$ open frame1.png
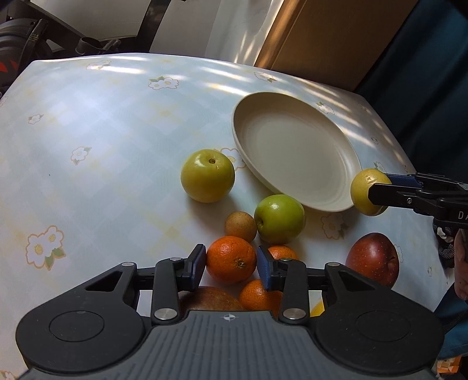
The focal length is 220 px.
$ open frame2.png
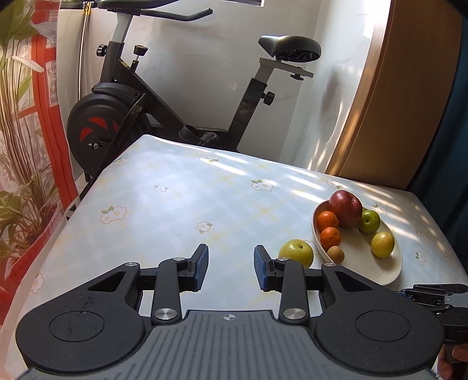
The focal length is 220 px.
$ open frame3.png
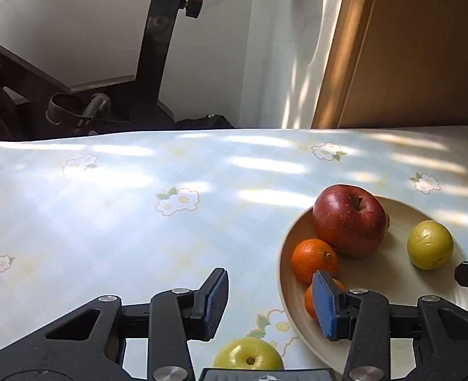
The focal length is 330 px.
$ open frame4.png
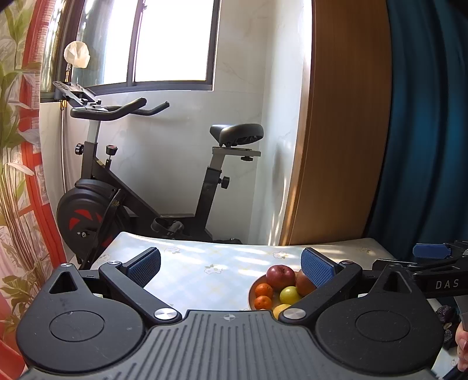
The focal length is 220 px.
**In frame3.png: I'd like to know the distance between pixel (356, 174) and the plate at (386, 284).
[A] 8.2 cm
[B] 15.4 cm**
B

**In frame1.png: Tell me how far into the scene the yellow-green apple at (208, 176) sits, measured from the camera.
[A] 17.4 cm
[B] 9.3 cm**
A

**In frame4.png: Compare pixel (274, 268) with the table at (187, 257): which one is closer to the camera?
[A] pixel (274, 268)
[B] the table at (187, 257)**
A

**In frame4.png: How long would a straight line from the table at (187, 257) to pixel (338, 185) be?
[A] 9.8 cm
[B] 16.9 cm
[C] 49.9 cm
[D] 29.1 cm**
C

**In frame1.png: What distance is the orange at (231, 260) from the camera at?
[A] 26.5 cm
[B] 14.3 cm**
B

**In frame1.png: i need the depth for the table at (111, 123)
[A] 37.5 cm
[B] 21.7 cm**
B

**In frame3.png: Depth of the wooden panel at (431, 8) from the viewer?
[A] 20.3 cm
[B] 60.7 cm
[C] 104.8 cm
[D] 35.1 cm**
D

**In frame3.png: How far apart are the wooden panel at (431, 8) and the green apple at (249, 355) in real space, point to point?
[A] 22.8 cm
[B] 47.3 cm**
B

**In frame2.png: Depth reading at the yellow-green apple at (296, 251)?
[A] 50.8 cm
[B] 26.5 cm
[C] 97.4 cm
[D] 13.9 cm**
B

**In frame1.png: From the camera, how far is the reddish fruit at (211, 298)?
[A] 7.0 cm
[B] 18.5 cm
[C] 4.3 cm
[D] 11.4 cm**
D

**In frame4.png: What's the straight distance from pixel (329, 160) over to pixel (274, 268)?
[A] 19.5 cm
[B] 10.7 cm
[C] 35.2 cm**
C

